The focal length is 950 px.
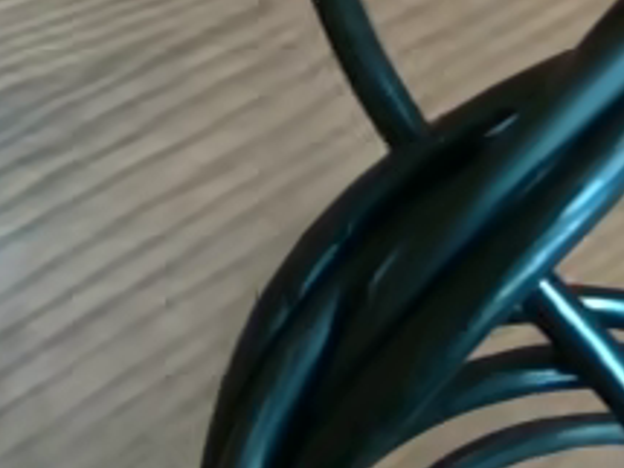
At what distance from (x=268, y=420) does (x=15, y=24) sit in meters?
0.21

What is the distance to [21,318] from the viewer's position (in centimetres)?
25.0

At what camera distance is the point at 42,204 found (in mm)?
259

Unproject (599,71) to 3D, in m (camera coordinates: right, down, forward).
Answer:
(0.023, -0.013, 0.077)

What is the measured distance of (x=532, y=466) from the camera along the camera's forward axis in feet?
1.14

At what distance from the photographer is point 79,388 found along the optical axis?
0.843 ft

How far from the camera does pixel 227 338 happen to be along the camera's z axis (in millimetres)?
285

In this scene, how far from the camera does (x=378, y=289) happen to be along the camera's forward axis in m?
0.08

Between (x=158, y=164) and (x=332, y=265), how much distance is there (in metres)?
0.20

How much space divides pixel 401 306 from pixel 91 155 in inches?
8.05

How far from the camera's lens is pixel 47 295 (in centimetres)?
25.6

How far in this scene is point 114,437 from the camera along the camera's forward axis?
26.0cm

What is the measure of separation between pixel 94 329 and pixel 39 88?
0.230 ft

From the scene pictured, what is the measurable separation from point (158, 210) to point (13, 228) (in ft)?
0.14

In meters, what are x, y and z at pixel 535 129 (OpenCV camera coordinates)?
(0.018, -0.008, 0.077)

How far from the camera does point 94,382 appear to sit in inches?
10.21

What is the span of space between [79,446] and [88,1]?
12.9 cm

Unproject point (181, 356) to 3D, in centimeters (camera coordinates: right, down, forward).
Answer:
(-3.9, 3.5, 27.5)
